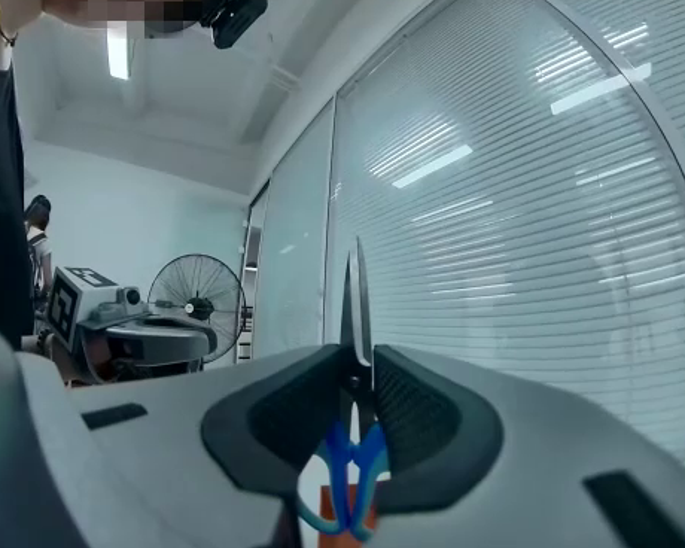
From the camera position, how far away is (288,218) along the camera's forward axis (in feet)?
4.86

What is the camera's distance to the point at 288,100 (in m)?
2.12

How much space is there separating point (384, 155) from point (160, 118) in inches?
135.35

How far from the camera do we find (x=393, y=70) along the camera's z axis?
770 millimetres

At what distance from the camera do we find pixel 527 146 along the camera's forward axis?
388 millimetres

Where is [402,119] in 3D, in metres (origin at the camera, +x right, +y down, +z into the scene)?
(0.235, -0.597, 0.725)

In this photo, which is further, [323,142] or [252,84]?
[252,84]

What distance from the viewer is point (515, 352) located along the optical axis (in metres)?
0.42

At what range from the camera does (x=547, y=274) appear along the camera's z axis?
377mm

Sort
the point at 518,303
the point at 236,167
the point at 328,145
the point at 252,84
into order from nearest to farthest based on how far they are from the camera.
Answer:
the point at 518,303 → the point at 328,145 → the point at 252,84 → the point at 236,167

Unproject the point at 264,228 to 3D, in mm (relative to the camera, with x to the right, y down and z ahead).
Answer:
(-680, -380, 1856)

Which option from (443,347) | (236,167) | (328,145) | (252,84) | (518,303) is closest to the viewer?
(518,303)

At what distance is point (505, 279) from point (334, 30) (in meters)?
2.56

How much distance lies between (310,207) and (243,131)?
8.043 feet

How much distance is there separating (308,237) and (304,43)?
2.15 metres

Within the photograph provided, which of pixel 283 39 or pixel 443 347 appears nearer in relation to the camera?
pixel 443 347

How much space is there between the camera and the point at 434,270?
2.023ft

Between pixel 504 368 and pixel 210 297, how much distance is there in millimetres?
1700

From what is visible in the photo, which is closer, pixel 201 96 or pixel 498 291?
pixel 498 291

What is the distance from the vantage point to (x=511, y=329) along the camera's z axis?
1.439ft

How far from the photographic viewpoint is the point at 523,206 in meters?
0.41

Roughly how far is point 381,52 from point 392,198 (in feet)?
2.89

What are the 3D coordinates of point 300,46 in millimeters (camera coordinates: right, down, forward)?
(-481, -2300, 1579)
